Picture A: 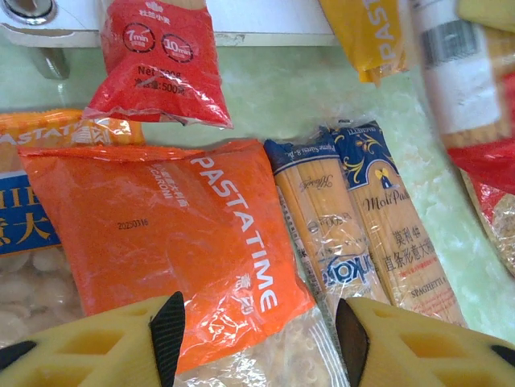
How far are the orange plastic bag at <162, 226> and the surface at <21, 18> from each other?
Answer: about 16.6 cm
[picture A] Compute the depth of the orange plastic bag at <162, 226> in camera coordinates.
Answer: about 18.1 cm
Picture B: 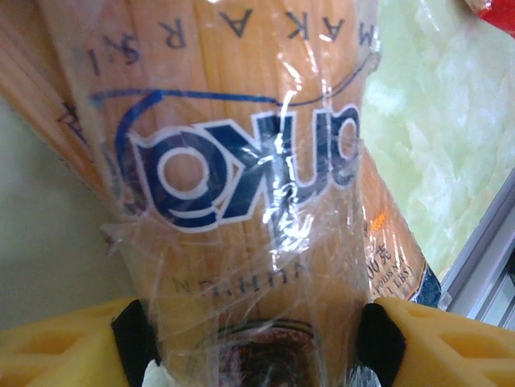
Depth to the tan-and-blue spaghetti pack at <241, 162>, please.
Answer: about 6.4 cm
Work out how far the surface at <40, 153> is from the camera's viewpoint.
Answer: about 8.6 cm
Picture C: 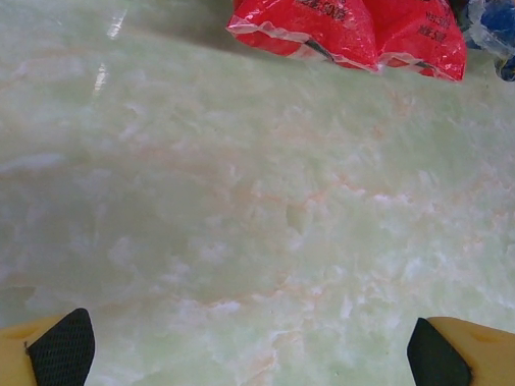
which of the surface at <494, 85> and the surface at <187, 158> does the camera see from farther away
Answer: the surface at <494, 85>
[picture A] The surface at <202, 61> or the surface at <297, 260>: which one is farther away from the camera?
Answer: the surface at <297, 260>
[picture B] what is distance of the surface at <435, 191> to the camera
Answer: about 17.4 cm
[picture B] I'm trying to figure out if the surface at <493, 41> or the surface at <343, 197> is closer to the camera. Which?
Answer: the surface at <343, 197>
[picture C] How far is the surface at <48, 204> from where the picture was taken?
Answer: about 19.1 cm
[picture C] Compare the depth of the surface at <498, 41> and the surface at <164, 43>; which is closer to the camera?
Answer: the surface at <164, 43>
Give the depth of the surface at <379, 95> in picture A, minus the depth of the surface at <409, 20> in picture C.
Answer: 17.0 cm
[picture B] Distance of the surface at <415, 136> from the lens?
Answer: about 16.1 cm
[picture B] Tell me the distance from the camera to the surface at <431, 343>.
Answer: about 6.3 cm
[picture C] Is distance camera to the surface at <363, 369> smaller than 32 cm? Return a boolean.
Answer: true
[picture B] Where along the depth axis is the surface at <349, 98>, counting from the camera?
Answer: about 7.2 cm
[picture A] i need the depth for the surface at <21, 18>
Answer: about 20.3 cm
